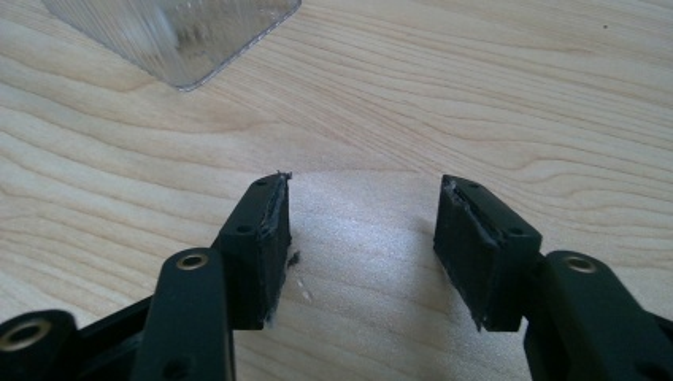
The camera is separated from the surface at (489, 69) by 14.8 centimeters.
Checking the surface at (203, 97) against the surface at (505, 278), the one with less depth is the surface at (505, 278).
In this image, the depth of the surface at (430, 172) is roughly 12.2 centimeters.
The additional distance from the camera to the surface at (464, 92), beyond the surface at (154, 184), is 2.2 centimeters.
From the look of it, the surface at (591, 56) is 15.3 centimeters from the camera.
The surface at (464, 92) and the surface at (505, 278) sit about 9.4 centimeters from each other.
